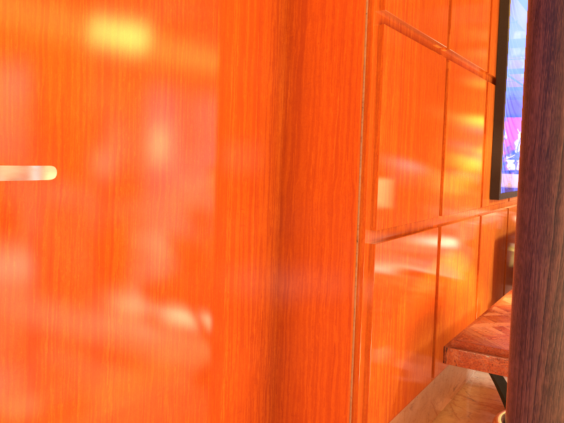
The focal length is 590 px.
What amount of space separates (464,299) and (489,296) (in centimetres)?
64

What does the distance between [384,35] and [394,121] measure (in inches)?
12.8

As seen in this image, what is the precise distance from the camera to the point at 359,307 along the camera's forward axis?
2160 mm

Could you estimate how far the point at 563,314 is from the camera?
0.70 ft

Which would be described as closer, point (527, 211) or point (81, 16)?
point (527, 211)

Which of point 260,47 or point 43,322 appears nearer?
point 43,322

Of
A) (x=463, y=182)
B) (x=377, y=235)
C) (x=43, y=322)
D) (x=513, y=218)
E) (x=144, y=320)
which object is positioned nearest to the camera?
(x=43, y=322)

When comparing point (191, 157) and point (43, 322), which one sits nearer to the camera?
point (43, 322)

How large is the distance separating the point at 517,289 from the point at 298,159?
6.61 feet

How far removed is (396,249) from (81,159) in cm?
131

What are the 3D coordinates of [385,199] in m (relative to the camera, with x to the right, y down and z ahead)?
(0.39, -0.04, 2.21)

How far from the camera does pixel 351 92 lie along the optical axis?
2091mm

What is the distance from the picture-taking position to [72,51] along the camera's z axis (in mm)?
1439

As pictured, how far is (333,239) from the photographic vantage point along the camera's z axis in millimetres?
2167

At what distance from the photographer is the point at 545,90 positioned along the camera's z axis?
0.69 ft

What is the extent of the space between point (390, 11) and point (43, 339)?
1571mm

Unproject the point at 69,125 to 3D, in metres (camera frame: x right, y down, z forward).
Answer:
(-0.52, -0.21, 1.45)

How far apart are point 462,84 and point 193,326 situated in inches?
75.2

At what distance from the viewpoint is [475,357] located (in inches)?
94.7

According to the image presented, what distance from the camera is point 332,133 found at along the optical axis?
7.03 ft

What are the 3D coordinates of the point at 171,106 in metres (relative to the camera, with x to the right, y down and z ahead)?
(-0.33, -0.31, 1.74)

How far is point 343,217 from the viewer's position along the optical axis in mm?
2138

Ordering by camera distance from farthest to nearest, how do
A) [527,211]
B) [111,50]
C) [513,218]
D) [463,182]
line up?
[513,218]
[463,182]
[111,50]
[527,211]
